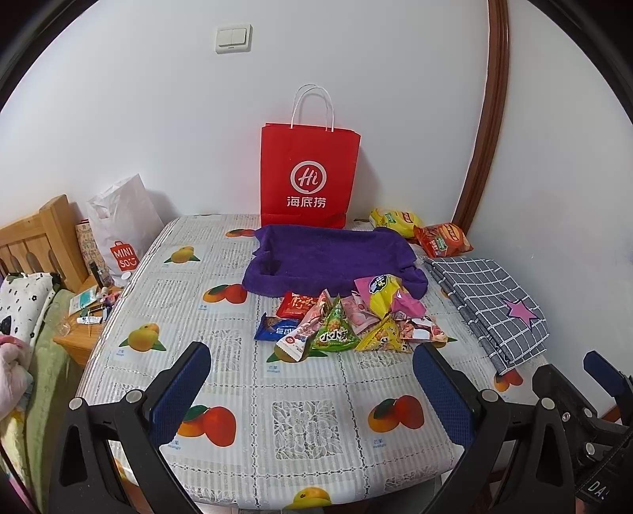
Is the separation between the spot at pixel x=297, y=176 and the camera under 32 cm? no
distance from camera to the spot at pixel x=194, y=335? It's roughly 34.1 cm from the lens.
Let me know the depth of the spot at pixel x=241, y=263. About 50.1 cm.
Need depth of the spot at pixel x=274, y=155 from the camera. The spot at pixel x=274, y=155 sits about 49.9 cm away.
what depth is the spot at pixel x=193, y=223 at About 62.9 cm.
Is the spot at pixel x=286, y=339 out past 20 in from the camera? no
